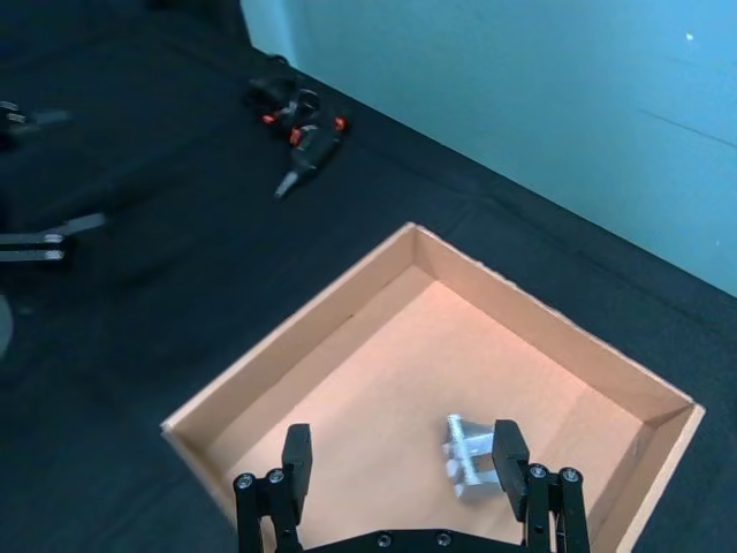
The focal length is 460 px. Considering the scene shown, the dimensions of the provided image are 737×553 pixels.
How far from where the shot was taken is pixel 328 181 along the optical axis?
16.04 inches

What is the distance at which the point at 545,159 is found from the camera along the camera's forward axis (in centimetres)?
68.3

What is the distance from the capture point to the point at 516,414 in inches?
10.81

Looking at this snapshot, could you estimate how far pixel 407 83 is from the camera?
79.7cm

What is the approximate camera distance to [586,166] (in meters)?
0.641

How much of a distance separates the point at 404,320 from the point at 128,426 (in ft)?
0.617

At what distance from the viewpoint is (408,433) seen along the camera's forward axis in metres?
0.268

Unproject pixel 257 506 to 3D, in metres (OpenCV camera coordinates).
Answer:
(-0.031, 0.064, 0.127)

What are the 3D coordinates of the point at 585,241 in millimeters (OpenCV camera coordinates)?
(171, -28, 355)

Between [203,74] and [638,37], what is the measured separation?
1.625 feet

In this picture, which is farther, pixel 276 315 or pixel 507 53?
pixel 507 53

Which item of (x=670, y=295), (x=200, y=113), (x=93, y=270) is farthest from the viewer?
(x=200, y=113)

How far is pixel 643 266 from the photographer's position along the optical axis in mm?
339

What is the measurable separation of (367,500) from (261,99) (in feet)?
1.188

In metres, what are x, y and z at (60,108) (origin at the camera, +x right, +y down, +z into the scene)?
(-0.337, -0.185, 0.493)

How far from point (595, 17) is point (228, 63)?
432 millimetres

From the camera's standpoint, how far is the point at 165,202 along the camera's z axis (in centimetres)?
39.8

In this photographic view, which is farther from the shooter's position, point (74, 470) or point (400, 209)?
point (400, 209)

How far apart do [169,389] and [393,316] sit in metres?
0.155

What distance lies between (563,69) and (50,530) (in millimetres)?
680

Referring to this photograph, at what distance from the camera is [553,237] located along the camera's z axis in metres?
0.358

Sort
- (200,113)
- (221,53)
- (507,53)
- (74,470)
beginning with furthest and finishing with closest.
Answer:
1. (507,53)
2. (221,53)
3. (200,113)
4. (74,470)

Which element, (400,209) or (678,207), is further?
(678,207)
